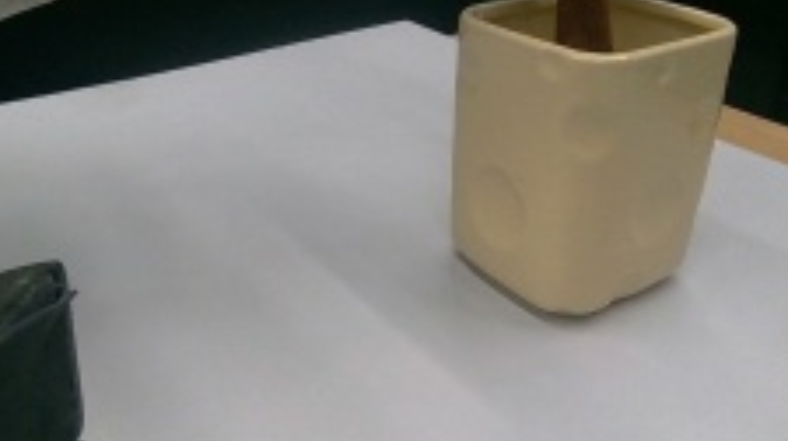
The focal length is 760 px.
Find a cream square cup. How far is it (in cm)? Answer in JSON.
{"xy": [583, 141], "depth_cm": 25.9}
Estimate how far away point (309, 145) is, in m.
0.451
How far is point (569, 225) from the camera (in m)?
0.276
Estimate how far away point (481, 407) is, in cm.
26.4
